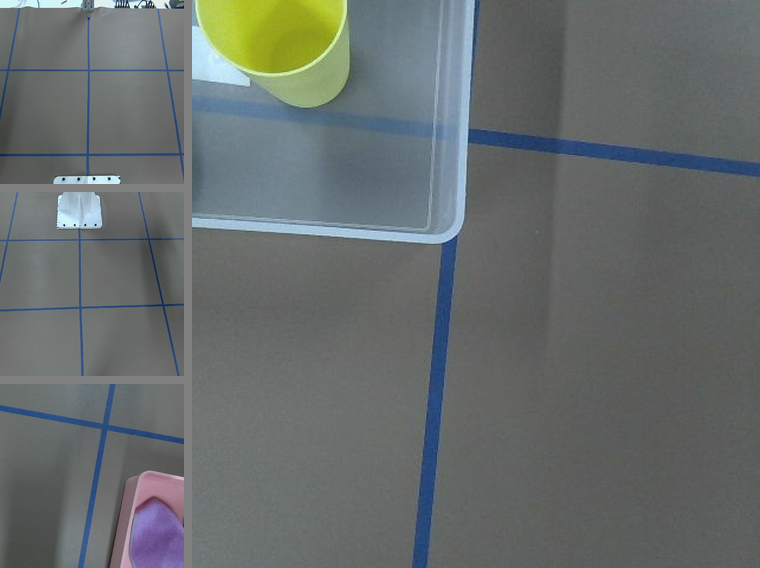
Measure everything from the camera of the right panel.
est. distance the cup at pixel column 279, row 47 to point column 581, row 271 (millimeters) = 251
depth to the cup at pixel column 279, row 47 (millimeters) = 361
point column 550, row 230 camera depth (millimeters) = 383
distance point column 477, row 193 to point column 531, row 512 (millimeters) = 222
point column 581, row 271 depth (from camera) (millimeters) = 384
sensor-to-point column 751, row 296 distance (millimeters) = 397
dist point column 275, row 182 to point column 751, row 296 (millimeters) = 341
